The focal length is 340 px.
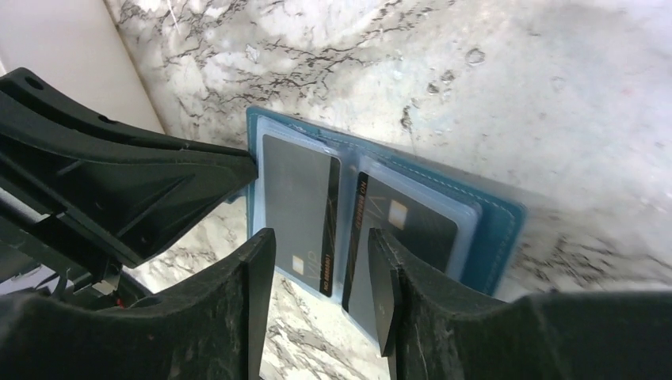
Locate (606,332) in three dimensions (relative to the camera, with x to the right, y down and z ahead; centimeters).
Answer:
(2.5, 1.3, 3.2)

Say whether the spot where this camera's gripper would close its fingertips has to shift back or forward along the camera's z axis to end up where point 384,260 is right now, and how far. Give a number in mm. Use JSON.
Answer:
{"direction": "back", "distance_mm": 37}

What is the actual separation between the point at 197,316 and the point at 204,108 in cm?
19.8

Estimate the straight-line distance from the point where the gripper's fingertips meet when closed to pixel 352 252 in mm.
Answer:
29

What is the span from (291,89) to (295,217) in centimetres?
6.9

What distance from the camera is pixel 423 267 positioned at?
9.8cm

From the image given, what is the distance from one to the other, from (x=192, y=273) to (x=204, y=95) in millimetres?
186

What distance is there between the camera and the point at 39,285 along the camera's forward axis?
459 millimetres

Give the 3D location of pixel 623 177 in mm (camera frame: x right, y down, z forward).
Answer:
(90, -5, 108)

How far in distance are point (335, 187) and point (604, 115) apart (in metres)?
0.105

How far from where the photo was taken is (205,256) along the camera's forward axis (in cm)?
30.4

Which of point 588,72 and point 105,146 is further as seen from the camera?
point 105,146

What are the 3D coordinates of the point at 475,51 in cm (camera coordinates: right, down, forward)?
(4.9, -5.0, 12.2)

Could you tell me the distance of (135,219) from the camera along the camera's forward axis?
0.176 metres

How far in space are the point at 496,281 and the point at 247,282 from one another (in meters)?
0.099

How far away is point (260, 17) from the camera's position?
178 mm

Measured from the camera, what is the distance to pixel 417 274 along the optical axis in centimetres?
9.2

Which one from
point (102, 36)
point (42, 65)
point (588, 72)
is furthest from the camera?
point (102, 36)

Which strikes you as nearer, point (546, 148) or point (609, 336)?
point (609, 336)

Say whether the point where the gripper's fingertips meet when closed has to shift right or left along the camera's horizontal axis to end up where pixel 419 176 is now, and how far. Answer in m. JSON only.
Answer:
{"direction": "right", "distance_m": 0.041}

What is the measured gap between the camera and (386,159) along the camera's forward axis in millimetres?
154

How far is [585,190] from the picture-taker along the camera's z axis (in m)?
0.115

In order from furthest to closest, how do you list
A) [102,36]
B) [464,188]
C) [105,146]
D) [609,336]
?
1. [102,36]
2. [105,146]
3. [464,188]
4. [609,336]

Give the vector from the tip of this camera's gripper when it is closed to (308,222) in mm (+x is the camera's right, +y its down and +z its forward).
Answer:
(-9, -2, 36)

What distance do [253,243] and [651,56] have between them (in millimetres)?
134

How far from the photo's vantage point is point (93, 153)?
15.4 cm
